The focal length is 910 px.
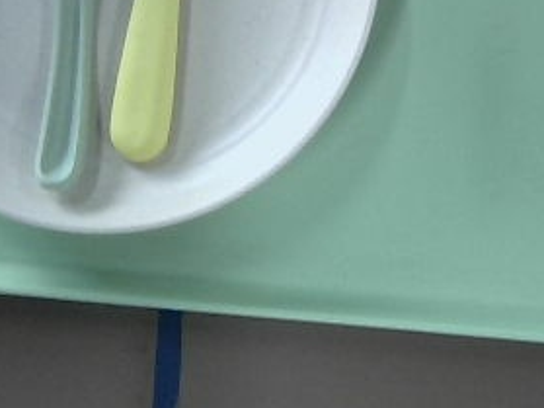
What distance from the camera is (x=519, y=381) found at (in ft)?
1.133

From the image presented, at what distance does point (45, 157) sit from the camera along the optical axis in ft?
1.127

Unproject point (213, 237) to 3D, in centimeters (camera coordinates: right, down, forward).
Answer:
(-2.2, 1.2, 34.6)

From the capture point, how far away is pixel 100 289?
34.5 cm

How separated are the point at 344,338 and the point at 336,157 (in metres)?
0.069

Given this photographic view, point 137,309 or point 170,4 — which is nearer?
point 170,4

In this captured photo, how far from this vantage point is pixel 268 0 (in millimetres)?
335

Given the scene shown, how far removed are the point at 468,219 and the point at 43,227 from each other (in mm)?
158

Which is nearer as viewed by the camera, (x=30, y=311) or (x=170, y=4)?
(x=170, y=4)

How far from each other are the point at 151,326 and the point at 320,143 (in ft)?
0.313

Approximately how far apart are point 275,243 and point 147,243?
1.92 inches

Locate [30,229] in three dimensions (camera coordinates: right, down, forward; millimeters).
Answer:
(-92, 9, 348)

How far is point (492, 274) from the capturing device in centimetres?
34.2

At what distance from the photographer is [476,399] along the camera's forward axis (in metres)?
0.347

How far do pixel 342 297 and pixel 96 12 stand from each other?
141 millimetres

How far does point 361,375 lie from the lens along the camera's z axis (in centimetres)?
34.8

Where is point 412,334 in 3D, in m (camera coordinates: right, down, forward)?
(0.054, 0.050, 0.346)

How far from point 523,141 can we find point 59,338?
19.2 centimetres

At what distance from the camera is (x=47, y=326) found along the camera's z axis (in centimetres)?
35.2

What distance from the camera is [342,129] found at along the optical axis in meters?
0.341
